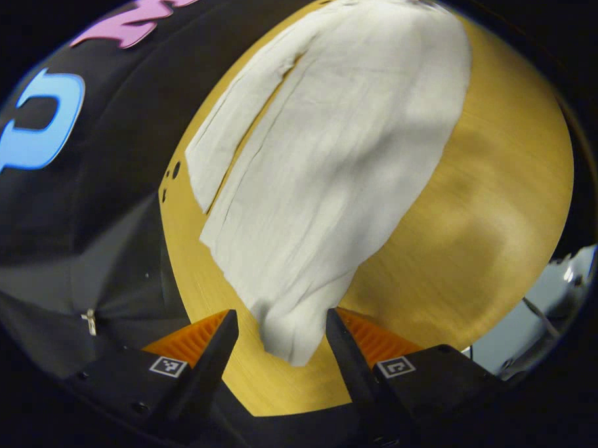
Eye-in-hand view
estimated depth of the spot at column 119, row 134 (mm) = 356
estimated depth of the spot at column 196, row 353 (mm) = 75
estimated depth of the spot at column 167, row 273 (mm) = 620
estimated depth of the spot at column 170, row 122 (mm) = 472
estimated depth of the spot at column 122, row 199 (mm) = 496
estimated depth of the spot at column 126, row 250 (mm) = 519
